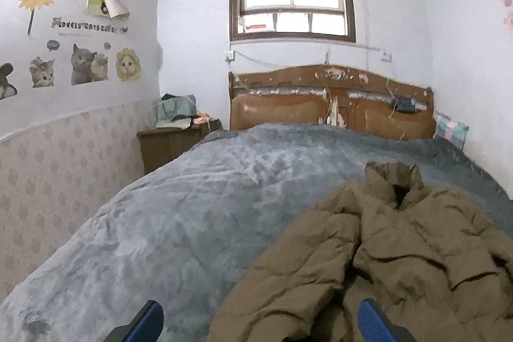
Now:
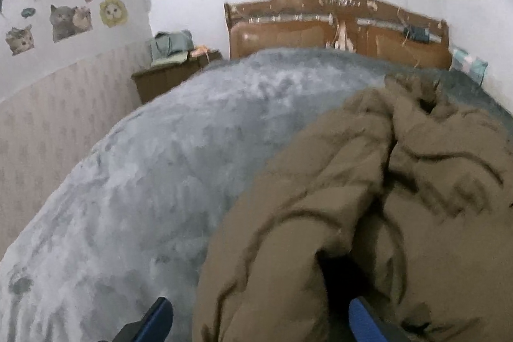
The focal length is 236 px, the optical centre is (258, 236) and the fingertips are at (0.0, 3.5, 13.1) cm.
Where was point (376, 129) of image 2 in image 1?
[346, 231]
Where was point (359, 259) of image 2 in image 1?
[318, 338]
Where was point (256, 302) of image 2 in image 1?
out of view
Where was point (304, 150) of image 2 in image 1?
[287, 250]
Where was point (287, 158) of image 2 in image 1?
[274, 256]
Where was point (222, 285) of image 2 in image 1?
out of view
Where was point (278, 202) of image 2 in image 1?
[265, 296]
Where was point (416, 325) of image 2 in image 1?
out of view
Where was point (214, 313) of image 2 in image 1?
out of view
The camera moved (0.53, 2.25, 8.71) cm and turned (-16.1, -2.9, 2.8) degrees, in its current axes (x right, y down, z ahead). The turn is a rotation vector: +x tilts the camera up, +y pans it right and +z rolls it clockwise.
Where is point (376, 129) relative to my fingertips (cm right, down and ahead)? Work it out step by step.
Same point in image 1: (346, 231)
Lens distortion: too large to triangulate
Depth by eye ≈ 24.1 cm
Right of the camera ≈ 14.3 cm
Down from the camera ≈ -13.1 cm
From the fingertips = (right, down, depth) - fingertips = (14.3, -13.1, 24.1) - (0.0, 3.5, 13.1) = (14.3, -16.6, 11.0) cm
Between the fingers? no
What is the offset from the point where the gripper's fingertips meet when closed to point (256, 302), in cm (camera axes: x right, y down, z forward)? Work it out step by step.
Same point in image 1: out of view, so can't triangulate
Depth by eye ≈ 13.5 cm
Right of the camera = (x - centre x) · depth / focal length = (256 - 258) · 13.5 / 236 = -0.1 cm
Down from the camera = (y - centre y) · depth / focal length = (302 - 236) · 13.5 / 236 = 3.8 cm
From the fingertips = (right, down, depth) - fingertips = (-0.1, 3.8, 13.5) - (0.0, 3.5, 13.1) = (-0.1, 0.3, 0.4) cm
Between the fingers? yes
